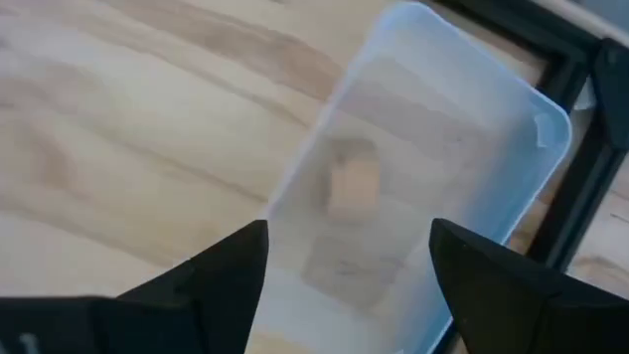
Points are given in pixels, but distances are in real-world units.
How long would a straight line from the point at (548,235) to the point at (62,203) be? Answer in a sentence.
Taking depth into account, the point at (548,235) and the point at (62,203) are 36.3 centimeters apart.
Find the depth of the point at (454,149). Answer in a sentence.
By my estimate, the point at (454,149) is 24.2 centimeters from the camera.
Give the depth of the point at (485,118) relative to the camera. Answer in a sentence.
The point at (485,118) has a depth from the camera of 24.0 centimeters.
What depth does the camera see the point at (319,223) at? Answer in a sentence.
The z-distance from the camera to the point at (319,223) is 24.0 centimeters.
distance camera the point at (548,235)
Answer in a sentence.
In this image, the depth of the point at (548,235) is roughly 25.3 centimeters.
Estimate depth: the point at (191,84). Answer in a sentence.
The point at (191,84) lies at roughly 22.2 centimeters from the camera.
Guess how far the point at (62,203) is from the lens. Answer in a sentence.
The estimated depth of the point at (62,203) from the camera is 22.3 centimeters.
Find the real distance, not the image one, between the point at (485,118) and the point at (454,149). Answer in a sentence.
The point at (485,118) and the point at (454,149) are 3.3 centimeters apart.
